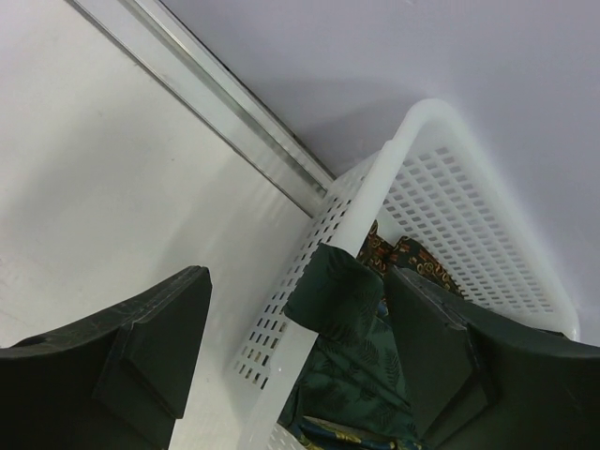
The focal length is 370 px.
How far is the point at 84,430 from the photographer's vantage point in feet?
0.22

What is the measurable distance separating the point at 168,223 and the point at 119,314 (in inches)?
6.02

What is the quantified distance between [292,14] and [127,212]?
162 millimetres

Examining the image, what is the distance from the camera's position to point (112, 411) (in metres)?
0.07

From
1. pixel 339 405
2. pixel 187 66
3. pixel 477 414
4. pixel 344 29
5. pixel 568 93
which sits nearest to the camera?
pixel 477 414

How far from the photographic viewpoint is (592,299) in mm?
364

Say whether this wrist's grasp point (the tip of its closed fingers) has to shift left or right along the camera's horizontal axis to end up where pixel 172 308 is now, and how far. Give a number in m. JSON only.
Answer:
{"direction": "left", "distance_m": 0.034}

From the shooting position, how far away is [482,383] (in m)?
0.07

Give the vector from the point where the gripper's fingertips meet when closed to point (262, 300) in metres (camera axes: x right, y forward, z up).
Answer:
(-0.024, 0.129, -0.039)

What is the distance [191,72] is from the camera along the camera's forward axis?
0.26m

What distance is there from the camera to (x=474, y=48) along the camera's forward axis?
20.2 cm

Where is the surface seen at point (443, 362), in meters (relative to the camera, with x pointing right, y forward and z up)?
(0.037, 0.093, -0.035)

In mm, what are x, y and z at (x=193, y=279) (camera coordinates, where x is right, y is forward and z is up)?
(-37, 129, -20)

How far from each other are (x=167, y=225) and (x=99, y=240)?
40mm

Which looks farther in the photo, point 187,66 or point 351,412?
point 351,412

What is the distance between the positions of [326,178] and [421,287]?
230 millimetres

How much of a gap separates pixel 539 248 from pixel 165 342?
33.2 centimetres

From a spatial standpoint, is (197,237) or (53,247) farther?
(197,237)

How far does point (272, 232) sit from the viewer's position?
0.932 feet

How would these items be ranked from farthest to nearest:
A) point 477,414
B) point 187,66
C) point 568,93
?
1. point 187,66
2. point 568,93
3. point 477,414

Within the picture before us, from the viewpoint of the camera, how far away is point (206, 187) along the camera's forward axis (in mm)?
254

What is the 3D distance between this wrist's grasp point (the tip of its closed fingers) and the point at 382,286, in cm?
4.2

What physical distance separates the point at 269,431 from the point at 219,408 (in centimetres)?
11.4

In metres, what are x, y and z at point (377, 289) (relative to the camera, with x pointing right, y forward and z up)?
(0.034, 0.157, -0.028)

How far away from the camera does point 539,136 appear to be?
0.23 meters

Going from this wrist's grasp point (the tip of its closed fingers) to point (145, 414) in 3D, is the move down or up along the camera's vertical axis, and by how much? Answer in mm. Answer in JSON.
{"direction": "down", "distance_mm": 28}

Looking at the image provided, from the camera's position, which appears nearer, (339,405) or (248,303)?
(248,303)
